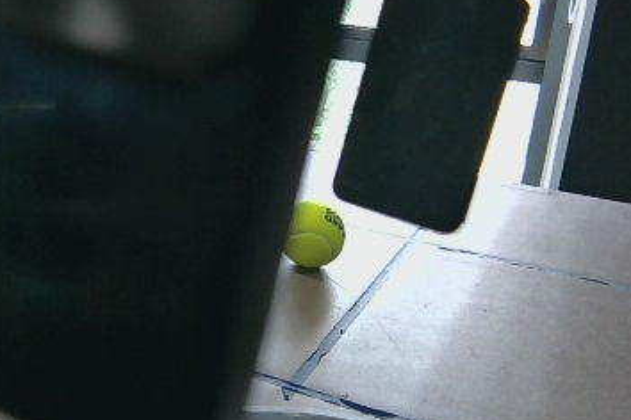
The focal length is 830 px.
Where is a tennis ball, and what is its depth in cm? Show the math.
Position in the image: (316, 234)
Edges: (308, 268), (324, 204)
Apparent size = sqrt((324 - 308)^2 + (268 - 204)^2) = 66 px
Actual size: about 6.5 cm
Distance = focal length * actual size / apparent size = 830 * 6.5 / 66 = 81.7 cm
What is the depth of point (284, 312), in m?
0.72
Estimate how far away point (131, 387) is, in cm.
8.3
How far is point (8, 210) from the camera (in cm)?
8.6
